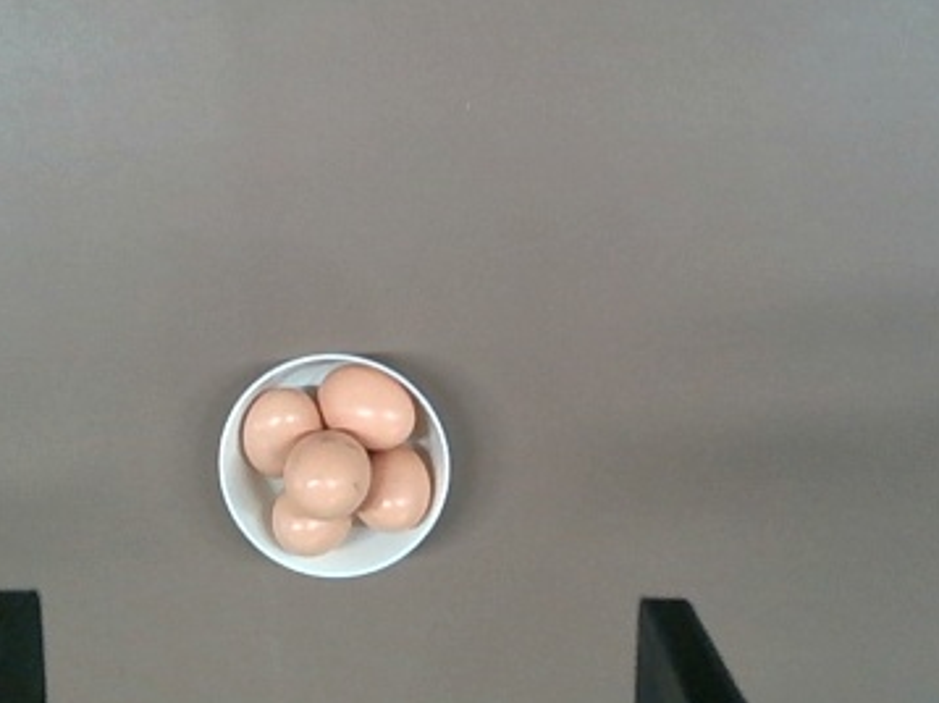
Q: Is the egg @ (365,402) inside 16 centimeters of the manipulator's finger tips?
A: No
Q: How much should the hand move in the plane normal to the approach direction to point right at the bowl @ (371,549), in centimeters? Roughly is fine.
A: 1 centimeter to the left, then 14 centimeters down.
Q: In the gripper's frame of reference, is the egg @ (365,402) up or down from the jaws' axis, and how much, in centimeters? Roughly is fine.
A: You'd move 6 centimeters down.
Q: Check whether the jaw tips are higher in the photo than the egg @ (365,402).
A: No.
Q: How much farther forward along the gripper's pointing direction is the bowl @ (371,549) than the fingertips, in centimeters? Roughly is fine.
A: Approximately 35 centimeters.
